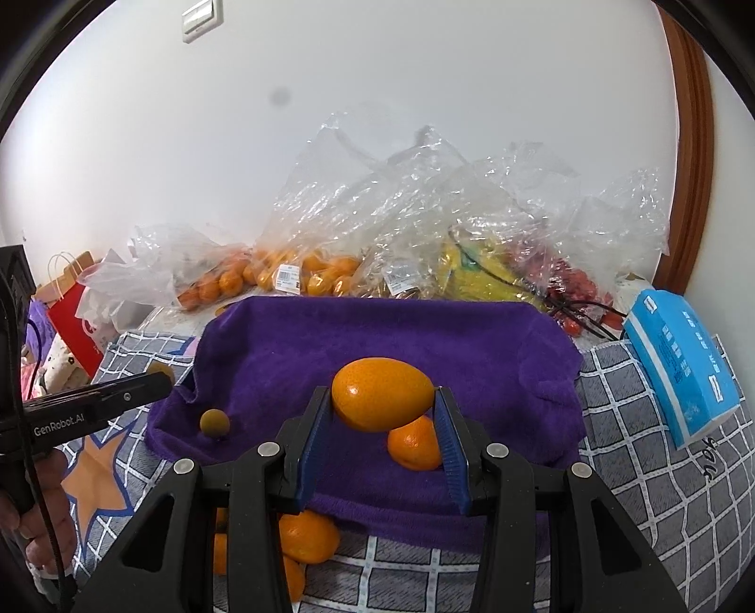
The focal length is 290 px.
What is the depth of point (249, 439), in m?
0.22
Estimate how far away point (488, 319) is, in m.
0.27
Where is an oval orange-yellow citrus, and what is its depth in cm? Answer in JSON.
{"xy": [378, 394], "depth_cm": 10.6}
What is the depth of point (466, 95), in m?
0.28
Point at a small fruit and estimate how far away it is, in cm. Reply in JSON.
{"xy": [310, 537], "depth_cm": 13.1}
